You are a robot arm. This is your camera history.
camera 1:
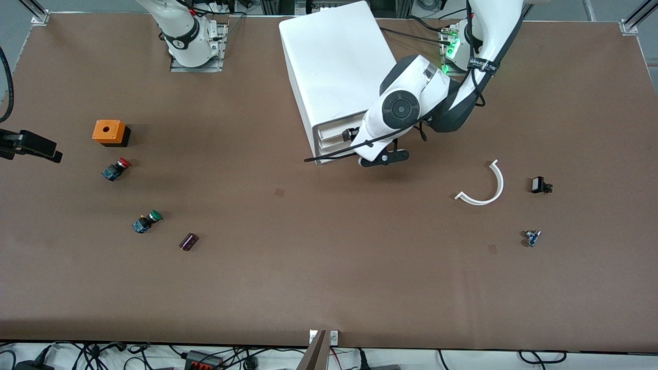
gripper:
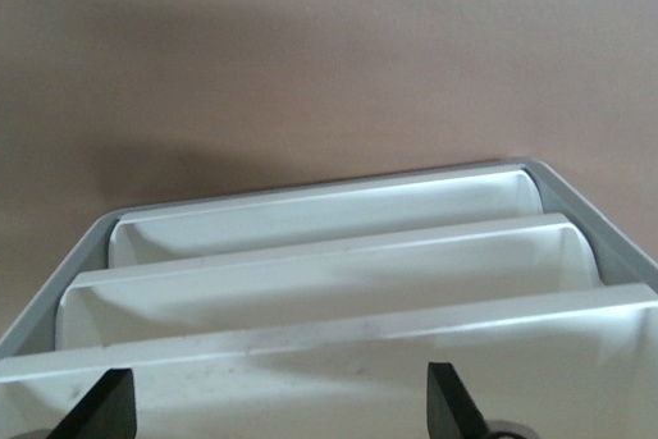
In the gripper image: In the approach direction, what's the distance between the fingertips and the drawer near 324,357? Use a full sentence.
The gripper's remaining advance to be level with the drawer near 324,357 is 1.2 cm.
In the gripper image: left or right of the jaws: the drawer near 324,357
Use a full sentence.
Relative to the end effector, the drawer near 324,357 falls on the right.
